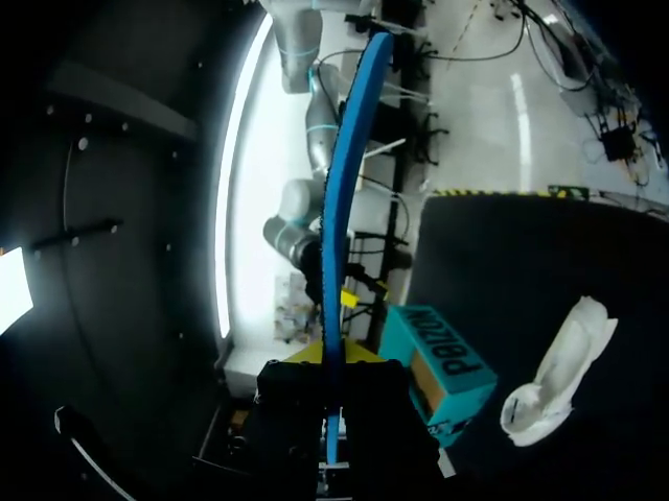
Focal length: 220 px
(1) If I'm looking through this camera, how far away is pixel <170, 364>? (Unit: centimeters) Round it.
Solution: 240
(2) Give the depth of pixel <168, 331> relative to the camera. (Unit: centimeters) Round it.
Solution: 247
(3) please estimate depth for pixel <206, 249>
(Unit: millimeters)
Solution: 2665
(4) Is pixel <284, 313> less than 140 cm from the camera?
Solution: No
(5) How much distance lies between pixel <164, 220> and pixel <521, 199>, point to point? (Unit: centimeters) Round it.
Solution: 340
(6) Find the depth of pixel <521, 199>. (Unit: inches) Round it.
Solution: 13
